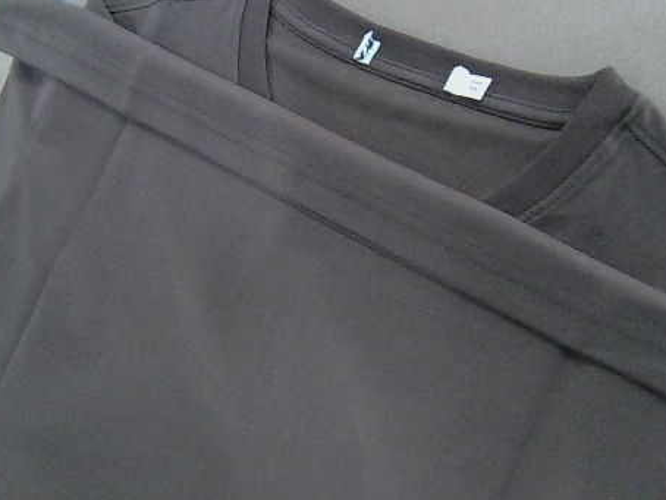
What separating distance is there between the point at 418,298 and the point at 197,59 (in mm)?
175

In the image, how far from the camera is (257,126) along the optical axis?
34.2 cm

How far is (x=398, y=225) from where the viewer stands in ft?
1.04

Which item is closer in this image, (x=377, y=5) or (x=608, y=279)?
(x=608, y=279)

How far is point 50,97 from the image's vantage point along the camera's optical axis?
390mm

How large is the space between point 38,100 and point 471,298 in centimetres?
27.1

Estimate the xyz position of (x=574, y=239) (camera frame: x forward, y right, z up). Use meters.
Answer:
(0.298, 0.105, 0.004)

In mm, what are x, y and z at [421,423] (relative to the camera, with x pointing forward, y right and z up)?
(307, 40, -79)

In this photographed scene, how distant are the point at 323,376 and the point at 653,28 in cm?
21.4

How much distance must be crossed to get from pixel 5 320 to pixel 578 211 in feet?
1.02

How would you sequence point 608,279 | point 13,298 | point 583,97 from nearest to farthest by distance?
point 608,279 < point 583,97 < point 13,298

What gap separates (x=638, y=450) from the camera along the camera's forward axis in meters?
0.28

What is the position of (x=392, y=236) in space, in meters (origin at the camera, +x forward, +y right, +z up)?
(0.318, 0.028, 0.006)

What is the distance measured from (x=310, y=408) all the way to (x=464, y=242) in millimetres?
106

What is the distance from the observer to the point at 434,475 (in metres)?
0.30

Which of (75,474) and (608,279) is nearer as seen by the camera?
(608,279)

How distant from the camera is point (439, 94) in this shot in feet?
1.06

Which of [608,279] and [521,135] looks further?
[521,135]

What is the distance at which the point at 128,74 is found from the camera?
37.0cm

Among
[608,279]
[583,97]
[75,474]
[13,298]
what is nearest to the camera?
[608,279]

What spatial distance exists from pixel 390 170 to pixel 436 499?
5.90 inches

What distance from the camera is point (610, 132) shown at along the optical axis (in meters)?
0.30

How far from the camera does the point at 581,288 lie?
0.940 ft
